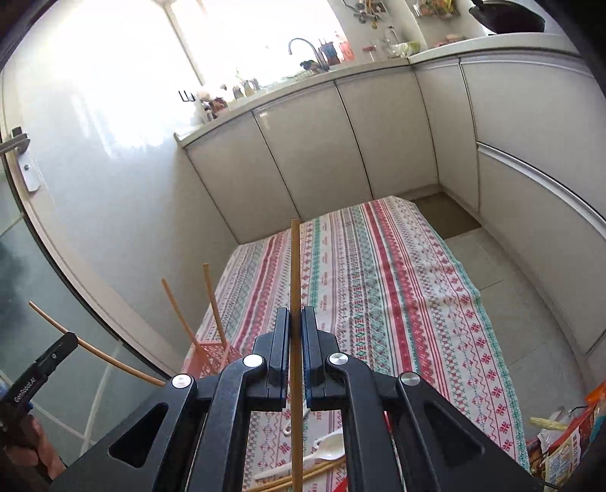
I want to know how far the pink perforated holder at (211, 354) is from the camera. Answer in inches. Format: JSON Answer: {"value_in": 13.8}
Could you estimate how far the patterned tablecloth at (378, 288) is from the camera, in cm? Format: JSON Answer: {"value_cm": 43.4}
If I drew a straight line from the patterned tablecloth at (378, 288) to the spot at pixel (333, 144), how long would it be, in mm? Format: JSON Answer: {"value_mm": 816}
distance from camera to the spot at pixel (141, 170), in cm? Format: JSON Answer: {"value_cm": 71.7}
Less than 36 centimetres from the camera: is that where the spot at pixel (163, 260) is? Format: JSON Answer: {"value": false}
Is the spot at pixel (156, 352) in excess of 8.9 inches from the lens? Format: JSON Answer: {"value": true}
